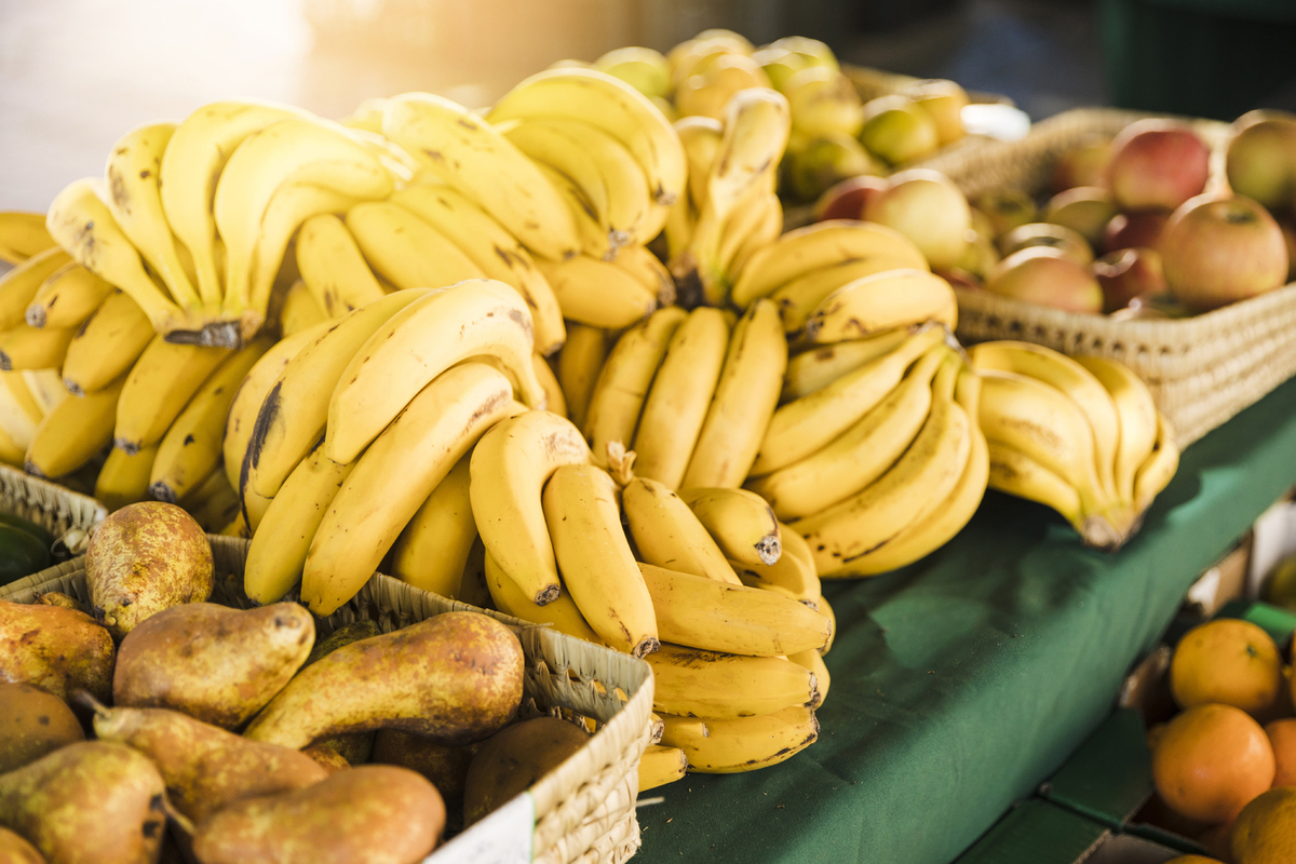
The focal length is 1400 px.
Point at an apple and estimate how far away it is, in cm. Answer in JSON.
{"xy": [1045, 281], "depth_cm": 108.4}
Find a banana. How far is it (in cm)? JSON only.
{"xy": [397, 480], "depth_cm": 67.5}
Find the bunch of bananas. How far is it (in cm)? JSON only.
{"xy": [1075, 435], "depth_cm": 92.1}
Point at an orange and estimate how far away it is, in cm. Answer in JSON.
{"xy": [1212, 764], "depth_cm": 81.8}
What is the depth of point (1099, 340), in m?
1.031
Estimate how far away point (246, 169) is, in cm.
78.0
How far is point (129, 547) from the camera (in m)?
0.657
